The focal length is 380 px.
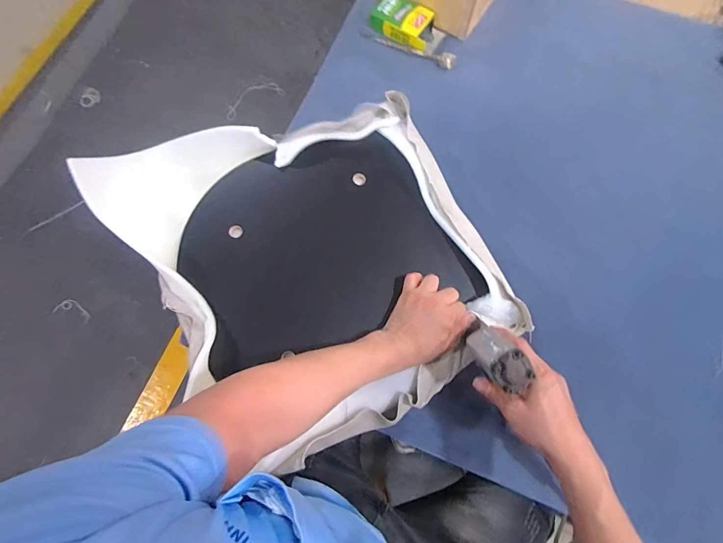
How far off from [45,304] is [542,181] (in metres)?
1.73

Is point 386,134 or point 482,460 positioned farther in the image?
point 386,134

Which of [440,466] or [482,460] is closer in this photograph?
[482,460]

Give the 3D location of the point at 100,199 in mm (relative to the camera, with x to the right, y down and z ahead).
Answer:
(-416, -115, 599)

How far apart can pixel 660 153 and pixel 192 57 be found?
1.78m

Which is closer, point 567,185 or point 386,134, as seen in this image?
point 386,134

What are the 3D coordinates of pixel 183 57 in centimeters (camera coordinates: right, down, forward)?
(-78.9, -94.5, 166.1)

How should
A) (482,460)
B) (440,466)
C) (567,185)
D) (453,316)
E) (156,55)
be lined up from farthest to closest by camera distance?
(156,55)
(440,466)
(567,185)
(482,460)
(453,316)

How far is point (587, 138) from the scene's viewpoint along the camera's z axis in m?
0.72

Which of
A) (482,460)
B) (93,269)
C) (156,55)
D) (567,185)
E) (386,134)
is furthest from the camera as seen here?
(156,55)

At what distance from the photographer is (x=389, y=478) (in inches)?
47.91

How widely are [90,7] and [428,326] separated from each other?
2.14m

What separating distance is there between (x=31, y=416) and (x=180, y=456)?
4.896ft

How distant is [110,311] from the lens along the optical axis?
1.41m

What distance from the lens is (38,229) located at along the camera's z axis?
58.96 inches

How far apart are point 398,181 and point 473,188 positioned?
0.625 feet

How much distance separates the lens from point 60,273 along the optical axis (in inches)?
57.26

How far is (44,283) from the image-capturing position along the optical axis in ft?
4.78

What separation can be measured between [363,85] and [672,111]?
58.5cm

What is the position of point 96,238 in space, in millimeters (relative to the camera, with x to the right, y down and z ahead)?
(-1053, -130, 1490)

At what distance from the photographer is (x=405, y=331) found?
1.674ft

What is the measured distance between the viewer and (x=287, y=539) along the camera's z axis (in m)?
0.26

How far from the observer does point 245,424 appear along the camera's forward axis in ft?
1.22
